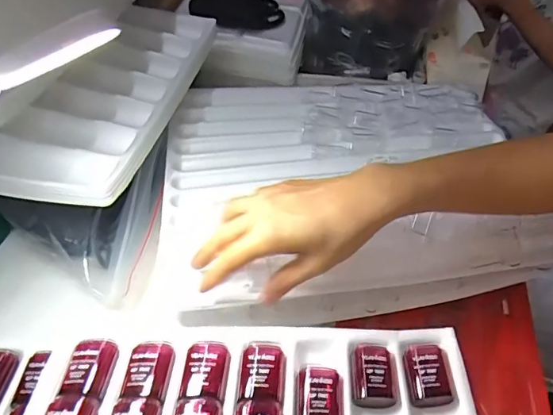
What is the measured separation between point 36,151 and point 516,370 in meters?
0.465

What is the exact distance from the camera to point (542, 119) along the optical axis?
1041 millimetres

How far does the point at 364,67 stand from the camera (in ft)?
2.181

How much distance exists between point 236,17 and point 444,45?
0.297 m

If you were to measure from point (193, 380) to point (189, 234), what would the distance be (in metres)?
0.143

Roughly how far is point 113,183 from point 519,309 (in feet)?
1.306

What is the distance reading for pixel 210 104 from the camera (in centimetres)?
58.1

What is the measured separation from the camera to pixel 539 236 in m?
0.414

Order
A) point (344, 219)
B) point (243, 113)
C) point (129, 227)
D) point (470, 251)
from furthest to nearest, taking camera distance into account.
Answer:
point (243, 113)
point (129, 227)
point (470, 251)
point (344, 219)

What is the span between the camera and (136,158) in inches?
16.91

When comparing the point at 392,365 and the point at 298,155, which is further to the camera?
the point at 298,155

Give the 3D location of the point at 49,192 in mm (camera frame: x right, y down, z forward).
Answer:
(-181, -12, 406)

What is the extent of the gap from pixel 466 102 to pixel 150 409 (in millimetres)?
495

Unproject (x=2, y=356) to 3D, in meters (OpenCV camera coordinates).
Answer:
(-0.217, 0.120, 0.405)

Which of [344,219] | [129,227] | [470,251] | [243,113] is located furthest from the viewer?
[243,113]

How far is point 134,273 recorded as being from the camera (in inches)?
17.37

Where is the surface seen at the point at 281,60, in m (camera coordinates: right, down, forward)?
(0.008, -0.201, 0.642)

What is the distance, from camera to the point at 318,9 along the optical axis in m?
0.638

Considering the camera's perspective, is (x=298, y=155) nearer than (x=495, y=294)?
No

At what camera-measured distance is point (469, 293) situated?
1.434ft

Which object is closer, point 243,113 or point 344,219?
point 344,219

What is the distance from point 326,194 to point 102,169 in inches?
8.20

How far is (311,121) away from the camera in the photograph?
1.741 feet
